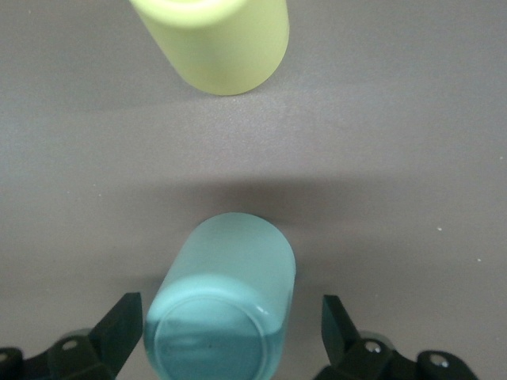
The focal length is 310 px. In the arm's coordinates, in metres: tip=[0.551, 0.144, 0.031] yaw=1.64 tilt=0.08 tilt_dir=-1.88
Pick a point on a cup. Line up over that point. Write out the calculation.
Cup: pixel (226, 301)
Where the gripper would land: (235, 302)
Error right in the image ≈ 0.004 m
Error up in the image ≈ 0.023 m
Image right, in the arm's axes = (cos(yaw), sin(yaw)) = (cos(1.64), sin(1.64)) = (-0.069, 0.998)
Image up, in the arm's axes = (-sin(yaw), cos(yaw)) = (-0.998, -0.069)
Move = error right * image right + error up * image up = 0.004 * (-0.069, 0.998) + 0.023 * (-0.998, -0.069) = (-0.023, 0.002) m
Target = tip + move = (0.551, 0.144) + (-0.023, 0.002) = (0.528, 0.146) m
Distance to move = sqrt((-0.023)^2 + 0.002^2) = 0.023 m
Already lined up (within 0.02 m)? 0.023 >= 0.02, so no
